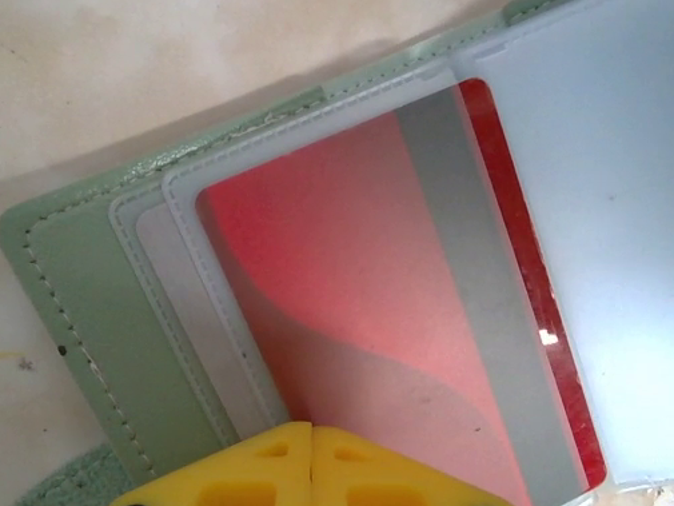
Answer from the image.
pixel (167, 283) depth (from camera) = 8.3cm
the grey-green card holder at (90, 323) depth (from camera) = 8.2cm
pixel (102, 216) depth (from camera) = 8.1cm
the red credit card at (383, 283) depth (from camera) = 9.2cm
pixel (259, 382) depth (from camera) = 8.8cm
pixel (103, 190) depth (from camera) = 8.3cm
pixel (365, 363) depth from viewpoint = 9.2cm
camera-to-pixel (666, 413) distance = 11.1cm
